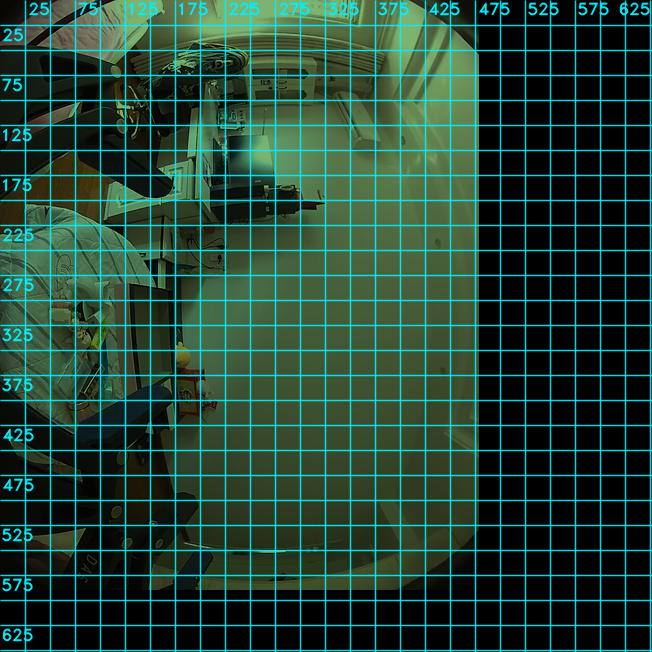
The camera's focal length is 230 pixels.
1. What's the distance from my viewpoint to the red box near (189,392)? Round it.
1.5 m.
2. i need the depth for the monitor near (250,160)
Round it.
1.6 m.
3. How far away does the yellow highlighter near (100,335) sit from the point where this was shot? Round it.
0.4 m.
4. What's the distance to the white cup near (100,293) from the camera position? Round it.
0.4 m.
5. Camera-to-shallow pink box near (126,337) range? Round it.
0.5 m.
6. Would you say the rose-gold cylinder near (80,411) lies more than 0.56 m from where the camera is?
Nope.
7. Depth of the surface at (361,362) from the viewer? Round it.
1.6 m.
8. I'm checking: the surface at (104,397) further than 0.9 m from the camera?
Nope.
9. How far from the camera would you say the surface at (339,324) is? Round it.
1.6 m.
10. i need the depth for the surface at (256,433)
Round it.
1.6 m.
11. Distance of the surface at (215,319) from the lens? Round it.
1.7 m.
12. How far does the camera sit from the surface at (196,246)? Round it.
1.8 m.
